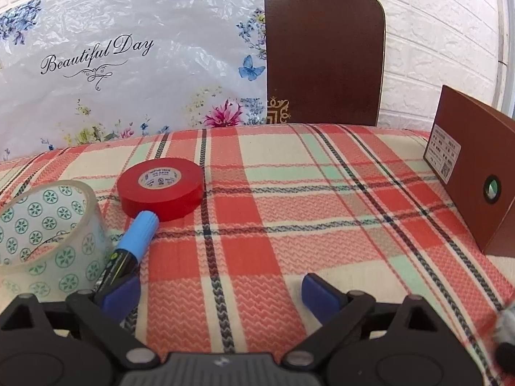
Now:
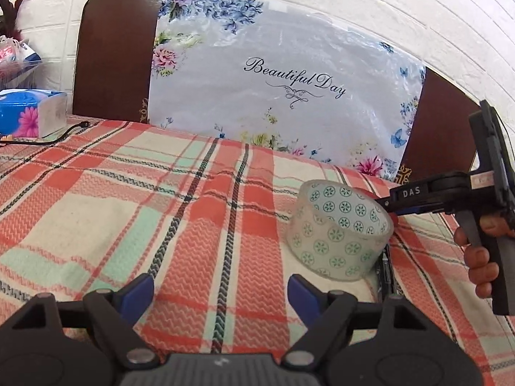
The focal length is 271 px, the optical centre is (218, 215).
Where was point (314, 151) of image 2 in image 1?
[144, 125]
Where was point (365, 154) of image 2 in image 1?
[209, 104]
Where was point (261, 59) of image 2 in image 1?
[52, 56]
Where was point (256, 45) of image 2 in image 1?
[43, 44]
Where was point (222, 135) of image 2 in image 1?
[51, 147]
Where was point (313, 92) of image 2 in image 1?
[115, 61]
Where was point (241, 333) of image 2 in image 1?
out of view
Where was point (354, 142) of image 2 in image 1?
[188, 95]
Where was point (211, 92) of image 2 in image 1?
[24, 110]
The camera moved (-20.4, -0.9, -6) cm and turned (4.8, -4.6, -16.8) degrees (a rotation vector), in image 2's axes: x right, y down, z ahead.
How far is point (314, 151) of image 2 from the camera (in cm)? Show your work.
In image 1: (144, 125)
Lens distortion: too large to triangulate
Depth ~ 43.6 cm
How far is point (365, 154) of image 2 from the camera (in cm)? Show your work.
In image 1: (209, 104)
Lens distortion: too large to triangulate
Depth ~ 42.2 cm
